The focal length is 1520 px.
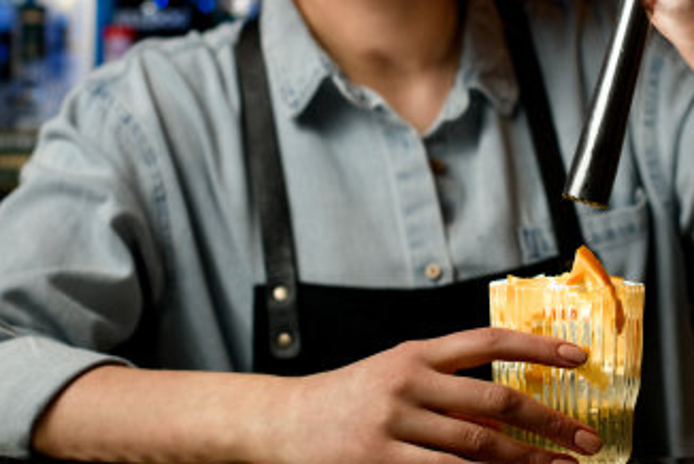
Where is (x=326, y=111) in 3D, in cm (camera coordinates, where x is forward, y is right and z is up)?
(154, -2, 12)

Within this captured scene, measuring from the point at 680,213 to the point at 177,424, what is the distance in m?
0.66

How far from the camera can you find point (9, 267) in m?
1.35

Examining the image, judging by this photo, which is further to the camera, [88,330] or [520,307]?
[88,330]

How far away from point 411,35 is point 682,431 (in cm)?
49

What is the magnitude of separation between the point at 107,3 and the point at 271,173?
101 cm

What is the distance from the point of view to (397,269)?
1488mm

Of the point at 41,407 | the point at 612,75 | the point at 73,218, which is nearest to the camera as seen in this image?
the point at 612,75

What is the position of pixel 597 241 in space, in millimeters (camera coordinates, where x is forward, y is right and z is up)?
(1526, 252, -10)

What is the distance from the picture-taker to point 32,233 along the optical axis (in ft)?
4.53

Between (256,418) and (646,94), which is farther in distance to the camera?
(646,94)

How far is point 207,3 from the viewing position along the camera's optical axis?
2403mm

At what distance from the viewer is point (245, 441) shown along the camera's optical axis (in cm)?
109

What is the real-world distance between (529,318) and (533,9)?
0.73 meters

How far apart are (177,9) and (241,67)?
2.66 ft

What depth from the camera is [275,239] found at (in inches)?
57.2

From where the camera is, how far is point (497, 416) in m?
0.99

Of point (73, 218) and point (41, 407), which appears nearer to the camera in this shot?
point (41, 407)

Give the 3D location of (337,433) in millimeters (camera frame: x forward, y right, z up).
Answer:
(1028, -6, -134)

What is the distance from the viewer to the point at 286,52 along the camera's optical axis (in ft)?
5.10

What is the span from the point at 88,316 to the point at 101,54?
1.04 metres

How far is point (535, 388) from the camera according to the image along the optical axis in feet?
3.38

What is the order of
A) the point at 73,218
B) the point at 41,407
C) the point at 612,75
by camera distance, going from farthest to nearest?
the point at 73,218 > the point at 41,407 > the point at 612,75
